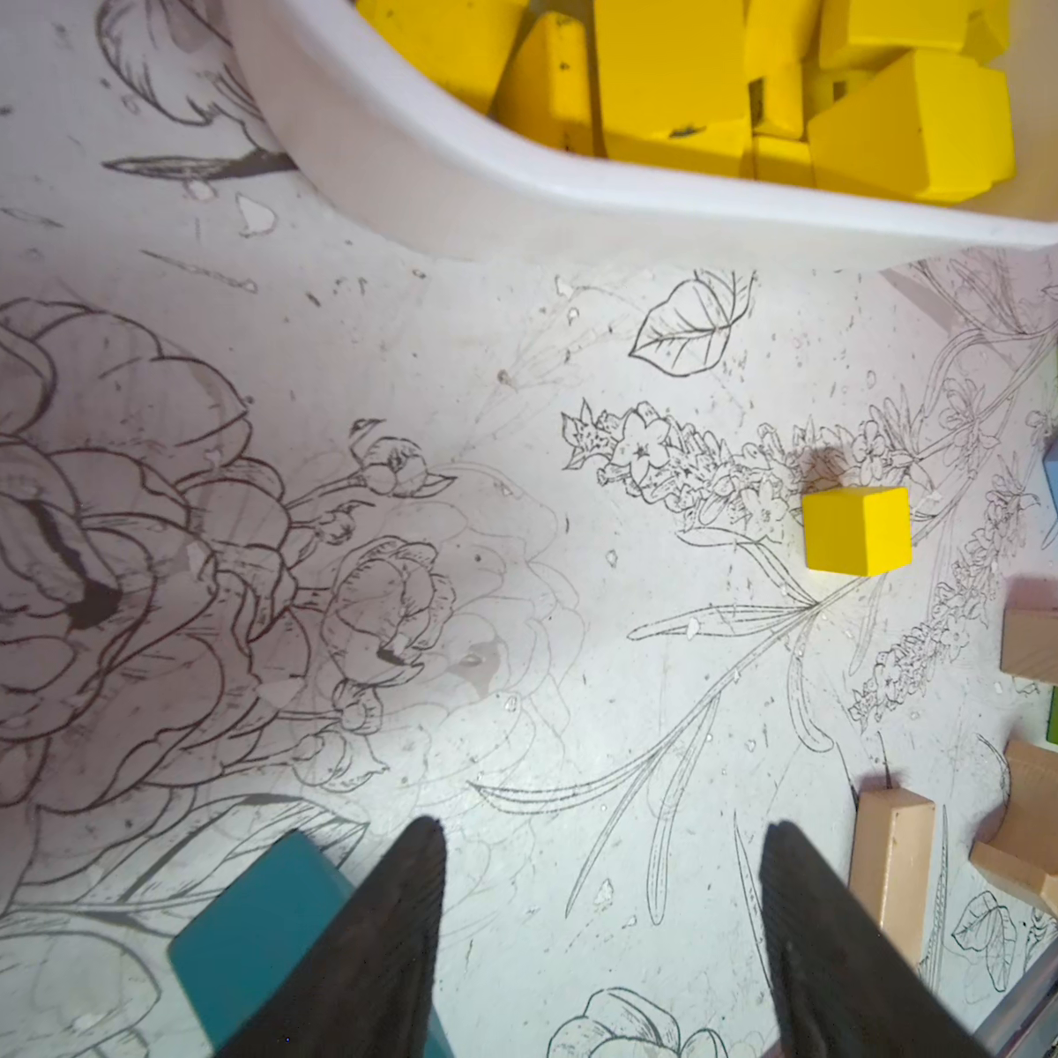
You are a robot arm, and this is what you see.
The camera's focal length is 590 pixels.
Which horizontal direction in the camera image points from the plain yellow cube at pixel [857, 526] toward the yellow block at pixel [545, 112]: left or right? left
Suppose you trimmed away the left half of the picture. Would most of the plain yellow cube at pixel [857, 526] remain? yes
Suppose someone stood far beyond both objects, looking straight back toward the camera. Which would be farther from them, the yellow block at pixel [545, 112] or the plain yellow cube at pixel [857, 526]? the yellow block
